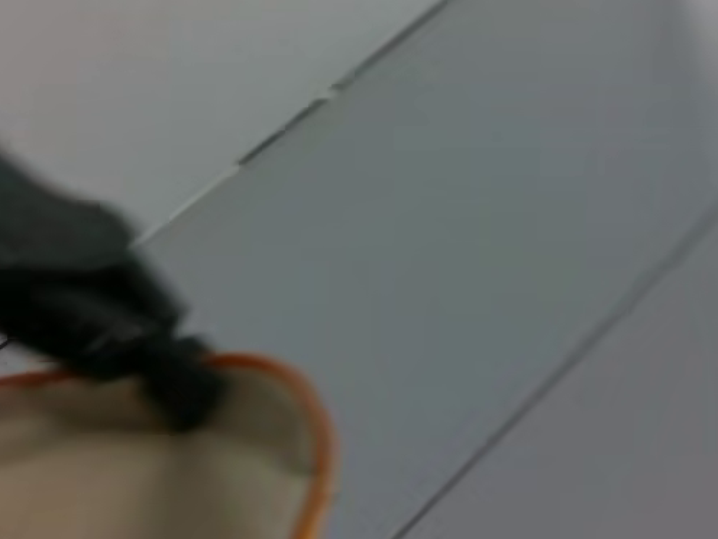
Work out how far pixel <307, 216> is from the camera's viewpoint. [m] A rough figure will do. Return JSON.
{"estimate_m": 0.78}
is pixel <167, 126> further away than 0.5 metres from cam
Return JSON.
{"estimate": true}
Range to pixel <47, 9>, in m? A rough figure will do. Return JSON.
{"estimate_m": 0.71}
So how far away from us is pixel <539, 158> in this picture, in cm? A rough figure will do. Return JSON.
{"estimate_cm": 74}
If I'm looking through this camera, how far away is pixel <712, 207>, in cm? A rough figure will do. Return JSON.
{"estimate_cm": 65}
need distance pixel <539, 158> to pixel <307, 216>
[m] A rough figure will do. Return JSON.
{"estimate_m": 0.21}
